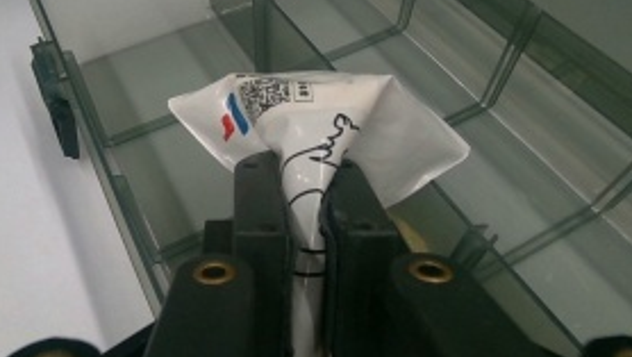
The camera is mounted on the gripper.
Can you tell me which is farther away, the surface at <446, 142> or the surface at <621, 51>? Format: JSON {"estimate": "surface at <621, 51>"}
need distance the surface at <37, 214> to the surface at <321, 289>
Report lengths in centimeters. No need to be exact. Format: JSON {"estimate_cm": 11}
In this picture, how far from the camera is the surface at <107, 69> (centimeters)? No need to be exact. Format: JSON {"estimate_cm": 18}
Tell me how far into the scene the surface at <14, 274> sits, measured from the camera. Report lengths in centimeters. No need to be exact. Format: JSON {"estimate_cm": 14}
